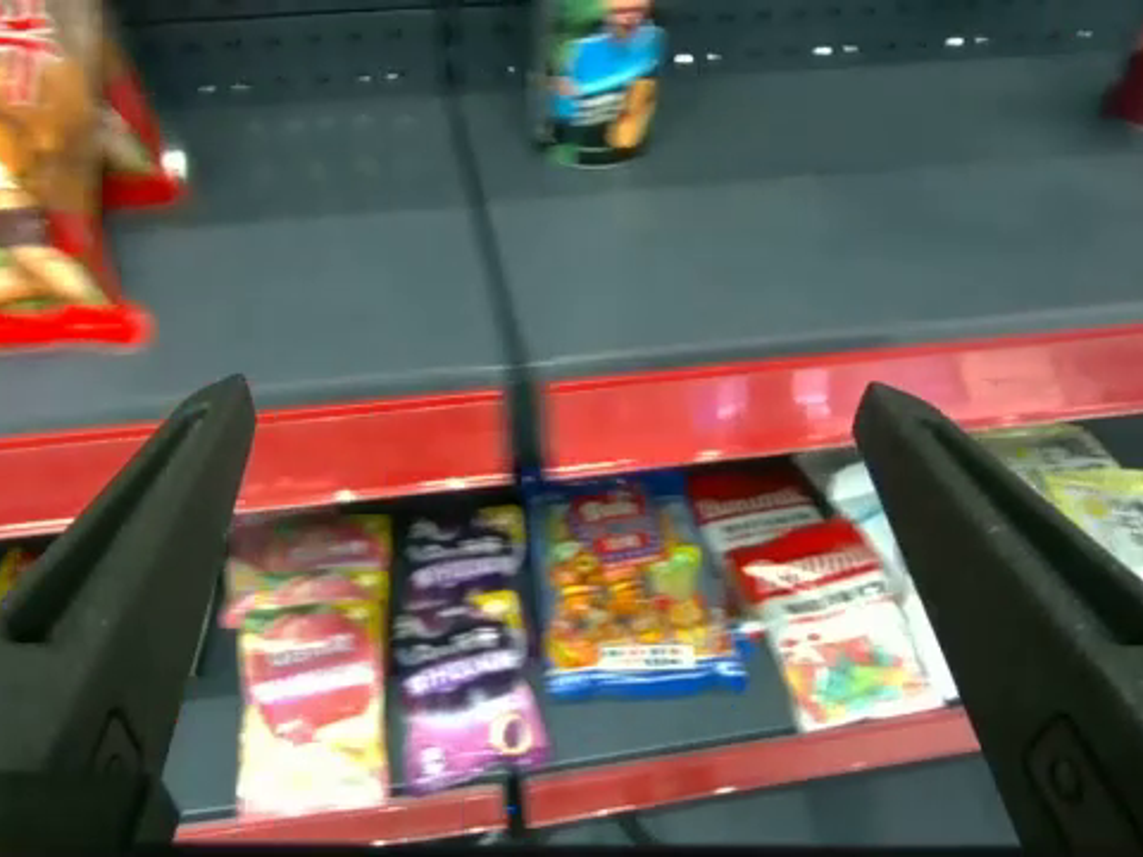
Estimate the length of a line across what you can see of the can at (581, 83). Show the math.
True span ≈ 6.7 cm
Endpoints: (532, 83), (656, 83)
Span in pixels = 656 - 532 = 124 px
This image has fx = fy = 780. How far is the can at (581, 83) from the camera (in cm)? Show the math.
Distance = focal length · true span / span in pixels = 780 · 6.7 / 124 = 42.1 cm
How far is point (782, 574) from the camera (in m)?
0.689
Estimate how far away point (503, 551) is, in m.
0.729
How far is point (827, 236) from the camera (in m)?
0.384
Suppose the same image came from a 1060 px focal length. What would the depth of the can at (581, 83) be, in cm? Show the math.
Distance = focal length · true span / span in pixels = 1060 · 6.7 / 124 = 57.3 cm
